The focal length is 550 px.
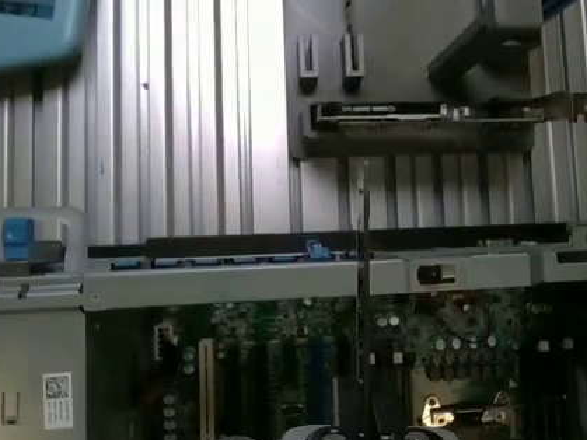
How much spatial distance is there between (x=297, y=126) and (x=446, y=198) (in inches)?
5.40

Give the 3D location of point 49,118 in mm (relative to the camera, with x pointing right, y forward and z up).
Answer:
(-190, 434, 80)

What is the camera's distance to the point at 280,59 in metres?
0.447

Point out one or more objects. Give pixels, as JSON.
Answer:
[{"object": "ram", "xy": [362, 306]}]

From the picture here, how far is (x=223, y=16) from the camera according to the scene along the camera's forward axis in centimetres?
44.6

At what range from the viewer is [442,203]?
455 mm

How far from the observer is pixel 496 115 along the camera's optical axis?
38.1 cm

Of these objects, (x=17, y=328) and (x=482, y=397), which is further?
(x=482, y=397)

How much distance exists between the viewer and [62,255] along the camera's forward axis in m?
0.294

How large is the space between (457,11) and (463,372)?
29.5 cm

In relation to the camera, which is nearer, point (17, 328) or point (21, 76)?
point (17, 328)

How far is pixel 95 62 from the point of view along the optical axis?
0.438m

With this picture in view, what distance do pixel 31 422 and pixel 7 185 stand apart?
0.225m

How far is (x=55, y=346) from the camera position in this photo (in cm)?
26.8

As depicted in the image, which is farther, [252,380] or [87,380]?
[252,380]

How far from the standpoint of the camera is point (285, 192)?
17.53 inches

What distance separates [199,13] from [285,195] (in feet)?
0.541

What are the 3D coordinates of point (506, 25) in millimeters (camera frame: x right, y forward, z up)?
(125, 312, 114)
